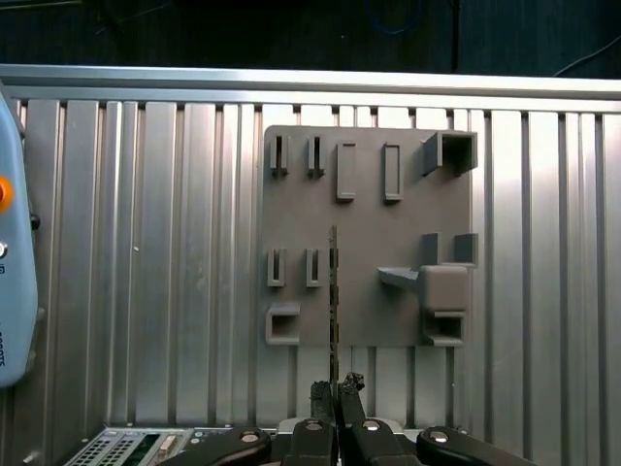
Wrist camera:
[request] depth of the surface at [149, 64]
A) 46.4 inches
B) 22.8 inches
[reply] A)
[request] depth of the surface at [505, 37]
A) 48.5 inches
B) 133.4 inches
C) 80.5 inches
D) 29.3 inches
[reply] A)
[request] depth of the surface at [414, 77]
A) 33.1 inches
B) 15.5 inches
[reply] B)
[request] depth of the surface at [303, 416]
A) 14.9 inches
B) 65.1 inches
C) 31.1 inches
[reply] A)
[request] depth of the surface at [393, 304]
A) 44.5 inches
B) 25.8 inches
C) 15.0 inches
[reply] C)
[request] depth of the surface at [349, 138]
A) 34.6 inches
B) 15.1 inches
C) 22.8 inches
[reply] B)
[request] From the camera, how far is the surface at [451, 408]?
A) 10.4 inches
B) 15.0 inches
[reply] B)
